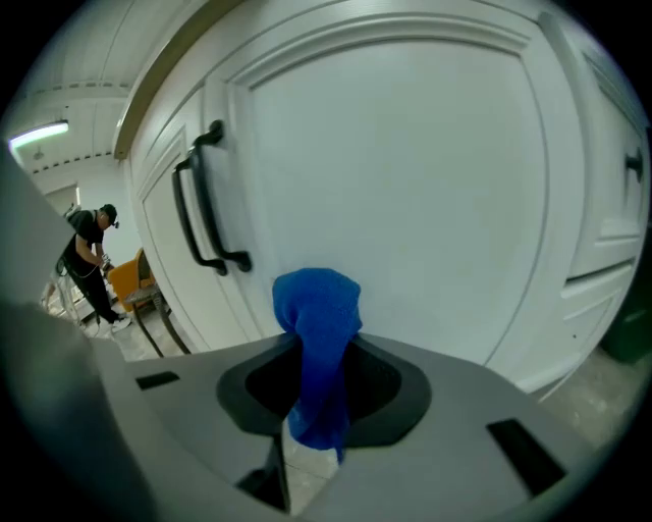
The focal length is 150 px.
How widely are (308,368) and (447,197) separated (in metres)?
0.12

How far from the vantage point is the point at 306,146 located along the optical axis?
0.08 m

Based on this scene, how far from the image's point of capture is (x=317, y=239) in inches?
3.85

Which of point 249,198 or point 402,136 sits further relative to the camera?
point 249,198

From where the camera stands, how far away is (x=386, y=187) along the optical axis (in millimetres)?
74

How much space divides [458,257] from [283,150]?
12.3cm

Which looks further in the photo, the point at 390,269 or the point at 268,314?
the point at 268,314

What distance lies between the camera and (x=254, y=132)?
7.9 cm

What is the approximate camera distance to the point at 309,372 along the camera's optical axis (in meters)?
0.08

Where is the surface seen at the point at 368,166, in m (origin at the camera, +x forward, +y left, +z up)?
(0.072, -0.021, 0.047)

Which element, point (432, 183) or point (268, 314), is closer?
point (432, 183)

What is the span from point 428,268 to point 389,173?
2.35 inches

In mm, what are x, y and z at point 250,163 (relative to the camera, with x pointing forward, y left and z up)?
(88, 52, 63)

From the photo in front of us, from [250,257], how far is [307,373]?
9.6cm

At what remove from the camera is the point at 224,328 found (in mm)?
203

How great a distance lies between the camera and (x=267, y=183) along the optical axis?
0.09m

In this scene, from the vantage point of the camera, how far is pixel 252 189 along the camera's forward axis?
0.314ft
